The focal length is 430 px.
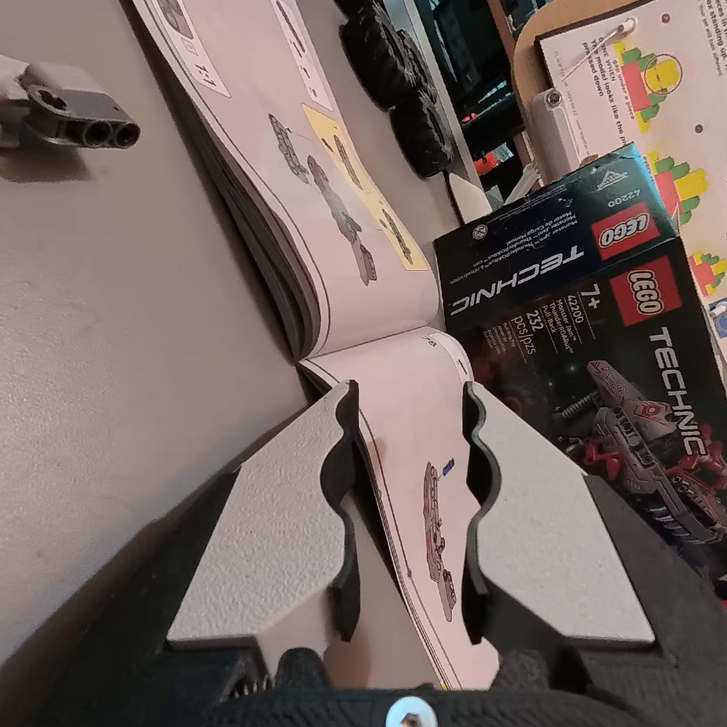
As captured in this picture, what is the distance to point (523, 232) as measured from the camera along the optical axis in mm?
290

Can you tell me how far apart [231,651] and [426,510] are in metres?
0.14

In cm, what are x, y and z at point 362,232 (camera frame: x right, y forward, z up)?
(0.3, 20.3, 5.5)

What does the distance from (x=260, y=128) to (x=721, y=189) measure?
37.0 centimetres

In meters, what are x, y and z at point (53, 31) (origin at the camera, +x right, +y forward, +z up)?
(-0.078, 0.137, 0.083)

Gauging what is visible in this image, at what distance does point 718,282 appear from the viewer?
1.118 ft

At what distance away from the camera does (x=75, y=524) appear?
3.53 inches

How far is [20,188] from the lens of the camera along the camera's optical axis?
112mm

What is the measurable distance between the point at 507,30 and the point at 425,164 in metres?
1.49

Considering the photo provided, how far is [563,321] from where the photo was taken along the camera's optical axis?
0.840ft

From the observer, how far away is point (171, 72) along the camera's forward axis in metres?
0.16

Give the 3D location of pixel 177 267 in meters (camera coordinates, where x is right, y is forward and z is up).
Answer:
(-0.051, 0.137, 0.025)

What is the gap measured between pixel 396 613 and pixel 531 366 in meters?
0.18

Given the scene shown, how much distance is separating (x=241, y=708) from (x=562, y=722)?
3.7cm

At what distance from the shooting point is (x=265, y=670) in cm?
6.1

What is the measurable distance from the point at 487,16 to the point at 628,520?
193.0 centimetres

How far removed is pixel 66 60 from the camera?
0.448ft

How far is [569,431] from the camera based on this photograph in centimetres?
27.5
